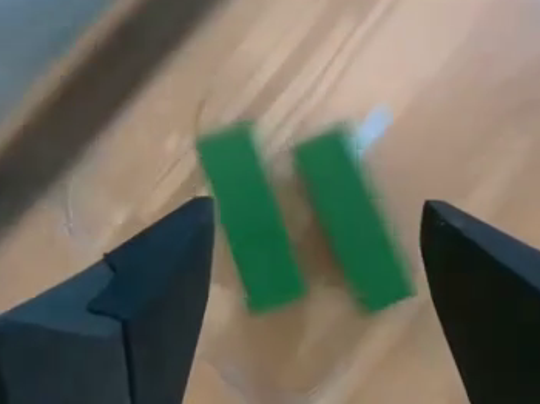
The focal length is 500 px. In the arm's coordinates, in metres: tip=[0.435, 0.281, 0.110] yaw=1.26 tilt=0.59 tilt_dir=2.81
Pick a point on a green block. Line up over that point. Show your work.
Green block: pixel (272, 276)
Going straight down, the gripper lands at: (296, 239)
Offset right in the picture ≈ -0.010 m
Offset up in the picture ≈ -0.015 m
Picture right, in the arm's axes = (cos(yaw), sin(yaw)) = (cos(1.26), sin(1.26)) = (0.306, 0.952)
Picture up, in the arm's axes = (-sin(yaw), cos(yaw)) = (-0.952, 0.306)
Move = offset right × picture right + offset up × picture up = -0.010 × (0.306, 0.952) + (-0.015) × (-0.952, 0.306) = (0.011, -0.014) m
Target = tip + move = (0.435, 0.281) + (0.011, -0.014) = (0.446, 0.267) m
Distance to move = √(0.011² + (-0.014)²) = 0.018 m
Lined up to begin with (within 0.02 m)? 0.018 < 0.02, so yes
